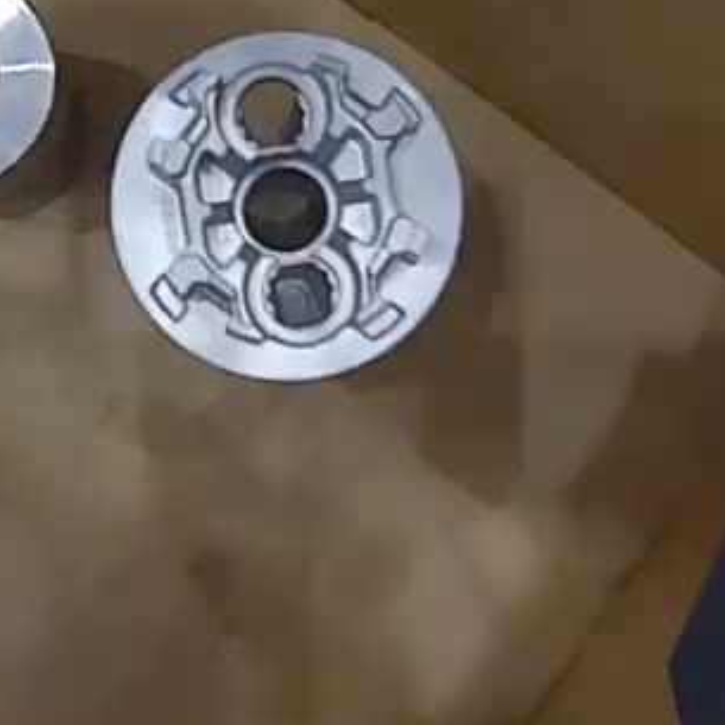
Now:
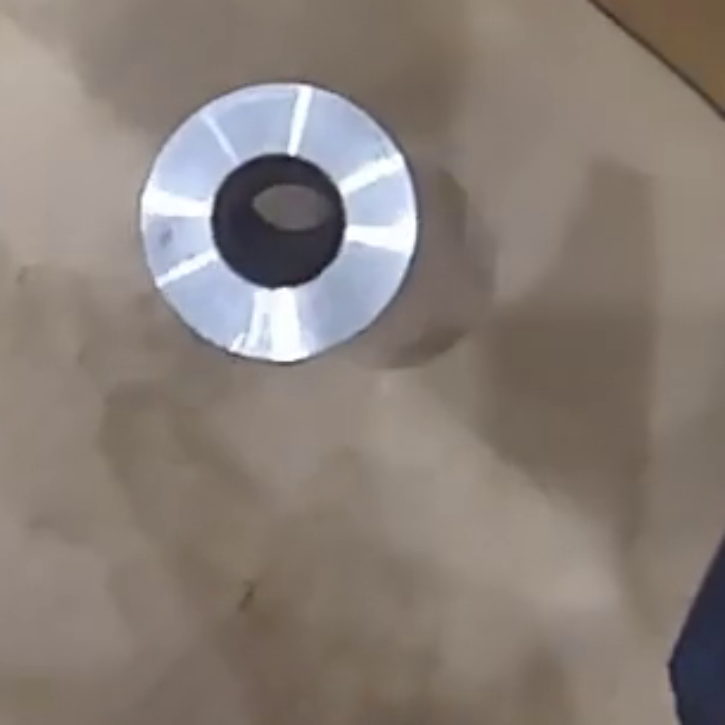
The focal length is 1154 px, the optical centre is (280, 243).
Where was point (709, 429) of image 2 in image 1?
hidden
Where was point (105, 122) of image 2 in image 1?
out of view
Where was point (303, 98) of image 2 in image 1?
out of view
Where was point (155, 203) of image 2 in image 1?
out of view
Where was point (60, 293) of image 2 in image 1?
out of view
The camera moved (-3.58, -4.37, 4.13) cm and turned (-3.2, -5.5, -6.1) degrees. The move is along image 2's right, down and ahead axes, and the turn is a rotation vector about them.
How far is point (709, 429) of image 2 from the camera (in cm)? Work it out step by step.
Match in image 1: hidden, so can't triangulate
Depth ≈ 20.3 cm
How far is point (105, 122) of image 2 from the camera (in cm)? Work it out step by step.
Match in image 1: out of view, so can't triangulate
Depth ≈ 21.1 cm
